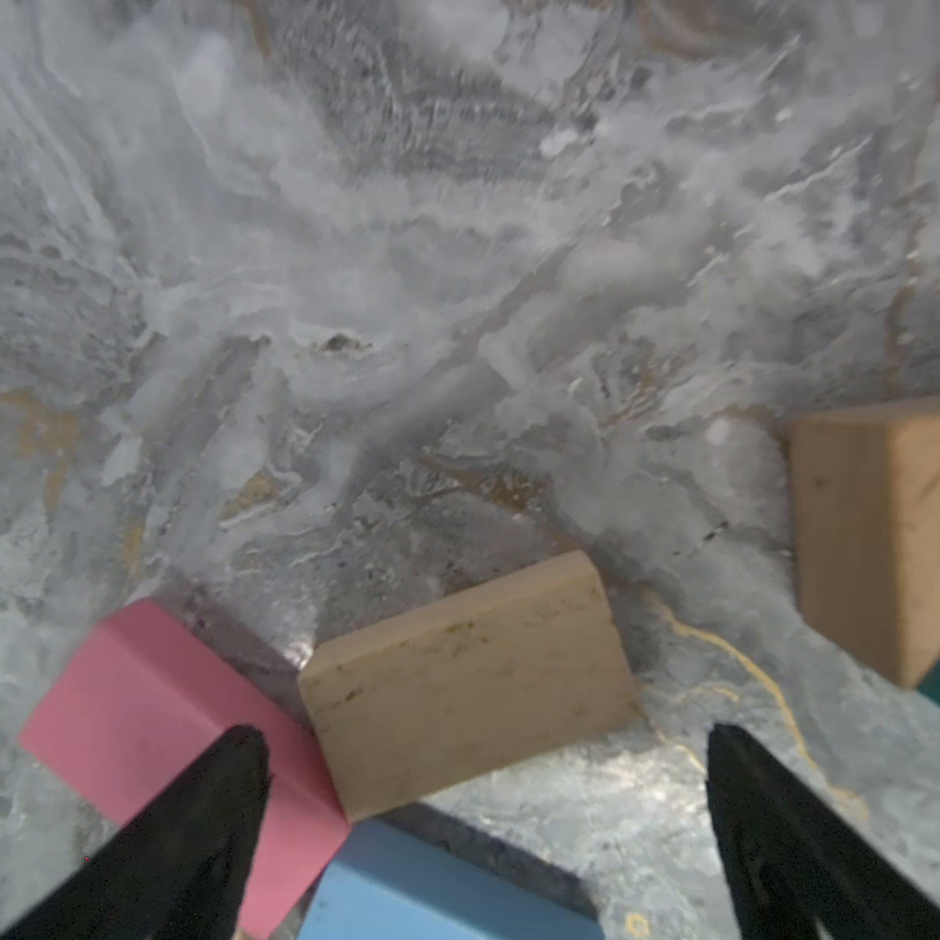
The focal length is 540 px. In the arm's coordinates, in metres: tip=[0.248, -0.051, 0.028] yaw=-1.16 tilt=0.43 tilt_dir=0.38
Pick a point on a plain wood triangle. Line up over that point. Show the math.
Plain wood triangle: at (921, 515)
Spot straight below the gripper: (487, 738)
Gap right in the image ≈ 0.068 m
Gap up in the image ≈ 0.043 m
Image right, in the arm's axes = (cos(yaw), sin(yaw)) = (cos(-1.16), sin(-1.16)) = (0.399, -0.917)
Image up, in the arm's axes = (-sin(yaw), cos(yaw)) = (0.917, 0.399)
Move = gap right × image right + gap up × image up = 0.068 × (0.399, -0.917) + 0.043 × (0.917, 0.399) = (0.067, -0.045) m
Goal = tip + move = (0.248, -0.051) + (0.067, -0.045) = (0.315, -0.096) m
Distance to move = √(0.067² + (-0.045)²) = 0.081 m
Lined up to begin with (within 0.02 m)? 0.081 ≥ 0.02, so no
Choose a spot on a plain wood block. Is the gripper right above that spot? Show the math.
Plain wood block: at (462, 681)
Spot straight below the gripper: (487, 738)
Gap right in the image ≈ -0.005 m
Gap up in the image ≈ 0.011 m
Image right, in the arm's axes = (cos(yaw), sin(yaw)) = (cos(-1.16), sin(-1.16)) = (0.399, -0.917)
Image up, in the arm's axes = (-sin(yaw), cos(yaw)) = (0.917, 0.399)
Move = gap right × image right + gap up × image up = -0.005 × (0.399, -0.917) + 0.011 × (0.917, 0.399) = (0.008, 0.009) m
Goal = tip + move = (0.248, -0.051) + (0.008, 0.009) = (0.256, -0.042) m
Distance to move = √(0.008² + 0.009²) = 0.012 m
Lined up (within 0.02 m)? 0.012 < 0.02, so yes
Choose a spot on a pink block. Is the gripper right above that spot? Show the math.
Pink block: at (146, 717)
Spot straight below the gripper: (487, 738)
Gap right in the image ≈ -0.065 m
Gap up in the image ≈ 0.004 m
Image right, in the arm's axes = (cos(yaw), sin(yaw)) = (cos(-1.16), sin(-1.16)) = (0.399, -0.917)
Image up, in the arm's axes = (-sin(yaw), cos(yaw)) = (0.917, 0.399)
Move = gap right × image right + gap up × image up = -0.065 × (0.399, -0.917) + 0.004 × (0.917, 0.399) = (-0.022, 0.061) m
Goal = tip + move = (0.248, -0.051) + (-0.022, 0.061) = (0.226, 0.010) m
Distance to move = √((-0.022)² + 0.061²) = 0.065 m
Lined up (within 0.02 m)? 0.065 ≥ 0.02, so no
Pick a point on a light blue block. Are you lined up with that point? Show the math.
Light blue block: at (436, 898)
Spot straight below the gripper: (487, 738)
Gap right in the image ≈ -0.010 m
Gap up in the image ≈ -0.031 m
Image right, in the arm's axes = (cos(yaw), sin(yaw)) = (cos(-1.16), sin(-1.16)) = (0.399, -0.917)
Image up, in the arm's axes = (-sin(yaw), cos(yaw)) = (0.917, 0.399)
Move = gap right × image right + gap up × image up = -0.010 × (0.399, -0.917) + (-0.031) × (0.917, 0.399) = (-0.032, -0.003) m
Goal = tip + move = (0.248, -0.051) + (-0.032, -0.003) = (0.216, -0.054) m
Distance to move = √((-0.032)² + (-0.003)²) = 0.032 m
Lined up (within 0.02 m)? 0.032 ≥ 0.02, so no
